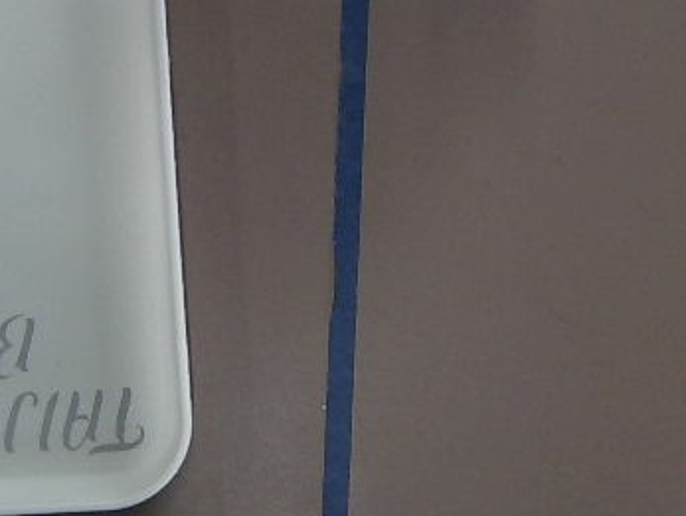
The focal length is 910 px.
Along the viewing direction, how far away is the point at (176,481) (mm)?
That's 355mm.
Camera-to-point at (372,190) range (mm)?
Depth: 346mm.
How far is the point at (431,46) from me, looking through this camera (mm)?
Somewhere near 340mm.
Estimate how far the point at (372,190) lies from the point at (30,234) in the physical scene. Answer in mm.
It comes to 130mm.
